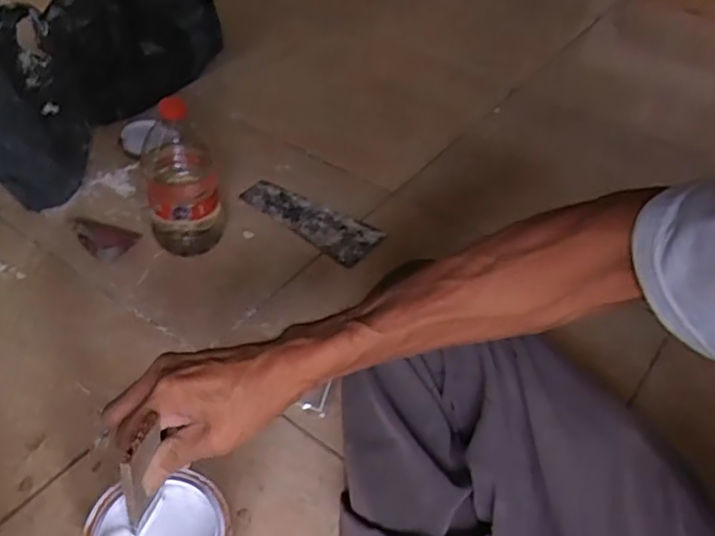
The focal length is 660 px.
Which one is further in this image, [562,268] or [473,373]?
[473,373]

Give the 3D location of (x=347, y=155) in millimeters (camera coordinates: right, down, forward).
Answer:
(-22, -197, 1173)

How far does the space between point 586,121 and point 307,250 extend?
545 millimetres

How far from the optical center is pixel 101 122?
99.7 cm

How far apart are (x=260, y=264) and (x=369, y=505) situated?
417 mm

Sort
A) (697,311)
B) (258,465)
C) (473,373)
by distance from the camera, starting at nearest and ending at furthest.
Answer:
(697,311)
(473,373)
(258,465)

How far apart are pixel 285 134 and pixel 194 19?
26.2cm

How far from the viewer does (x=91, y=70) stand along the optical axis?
3.727 ft

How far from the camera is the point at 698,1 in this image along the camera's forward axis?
4.653 feet

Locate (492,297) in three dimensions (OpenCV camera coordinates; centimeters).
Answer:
(8.1, 1.9, 41.2)

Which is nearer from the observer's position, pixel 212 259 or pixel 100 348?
pixel 100 348

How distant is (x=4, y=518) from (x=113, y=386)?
0.168 m

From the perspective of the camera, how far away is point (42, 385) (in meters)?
0.681

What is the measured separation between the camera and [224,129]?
1041 millimetres

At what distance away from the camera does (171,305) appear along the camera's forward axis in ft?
2.507

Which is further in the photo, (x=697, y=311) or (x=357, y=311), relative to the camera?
(x=357, y=311)

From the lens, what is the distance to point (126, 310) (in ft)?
2.460

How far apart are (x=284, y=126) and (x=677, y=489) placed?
0.851 m

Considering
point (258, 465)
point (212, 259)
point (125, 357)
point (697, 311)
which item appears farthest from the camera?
point (212, 259)

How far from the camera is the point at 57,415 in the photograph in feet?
2.087

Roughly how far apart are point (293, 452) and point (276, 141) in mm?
594

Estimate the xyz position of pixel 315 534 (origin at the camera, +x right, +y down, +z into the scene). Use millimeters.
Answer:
(-40, 245, 588)

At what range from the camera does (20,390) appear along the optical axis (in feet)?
2.207
